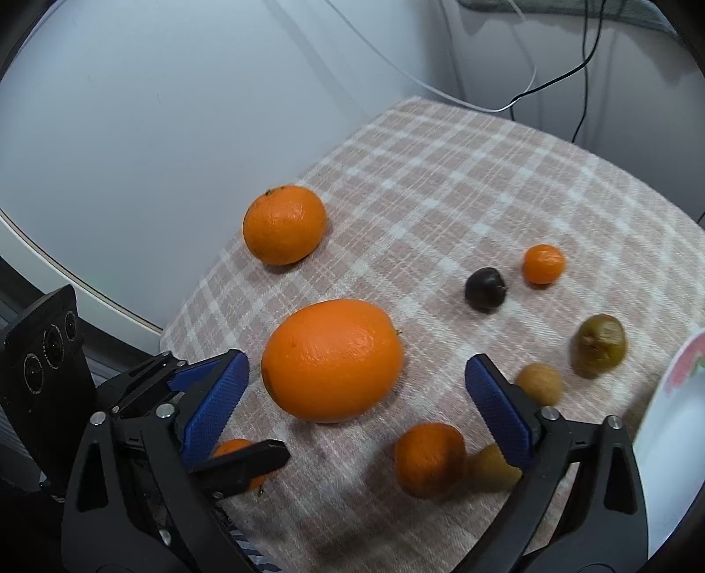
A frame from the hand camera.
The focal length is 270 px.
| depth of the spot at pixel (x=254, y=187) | 0.28 m |
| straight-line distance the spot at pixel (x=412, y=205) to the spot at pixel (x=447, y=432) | 0.17 m |
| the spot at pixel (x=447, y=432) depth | 0.10 m |
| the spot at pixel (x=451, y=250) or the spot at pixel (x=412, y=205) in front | the spot at pixel (x=451, y=250) |
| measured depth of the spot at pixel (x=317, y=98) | 0.27 m |
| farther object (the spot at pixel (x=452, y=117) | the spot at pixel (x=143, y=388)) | the spot at pixel (x=452, y=117) |
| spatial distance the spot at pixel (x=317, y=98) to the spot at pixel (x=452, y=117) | 0.16 m |
